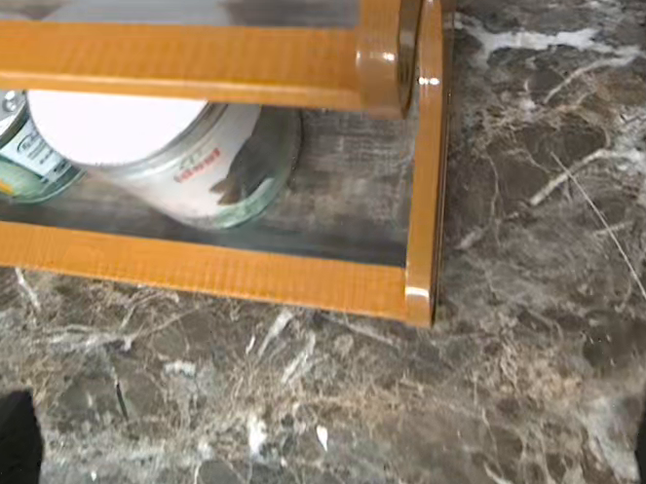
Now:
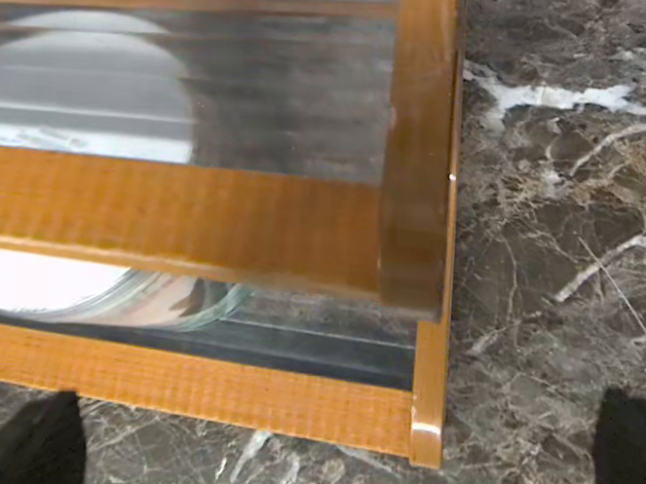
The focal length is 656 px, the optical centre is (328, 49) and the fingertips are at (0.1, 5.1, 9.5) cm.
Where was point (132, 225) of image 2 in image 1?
[189, 63]
